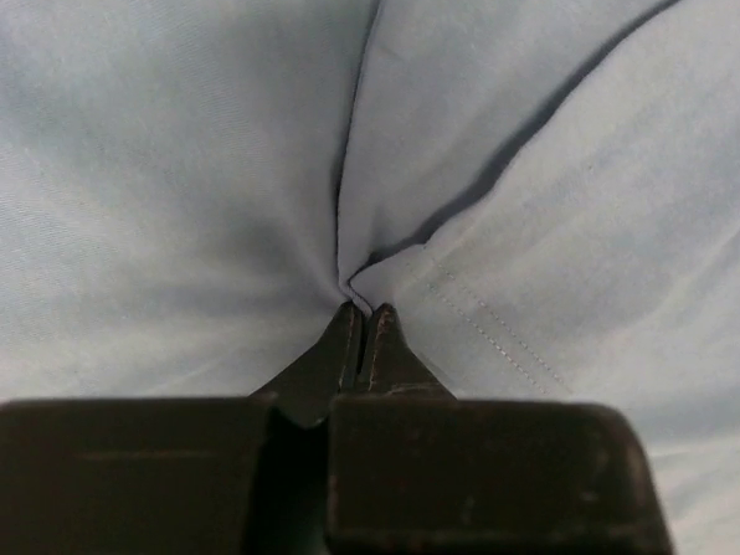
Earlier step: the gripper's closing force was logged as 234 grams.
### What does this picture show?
It shows a dark gripper pinching a piece of pale blue-grey fabric with stitching on it.

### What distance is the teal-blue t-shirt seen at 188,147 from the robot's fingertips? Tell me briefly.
Distance is 7.0 centimetres.

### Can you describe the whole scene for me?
Pale blue-grey fabric fills most of the view, with folds running up from where dark gripper jaws pinch it. A double row of stitching is visible on the cloth to the right of the jaws. The dark jaws have scuffed, worn edges.

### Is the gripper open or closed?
The gripper is closed, with its tips pinching the fabric.

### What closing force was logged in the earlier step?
The logged closing force was 234 grams.

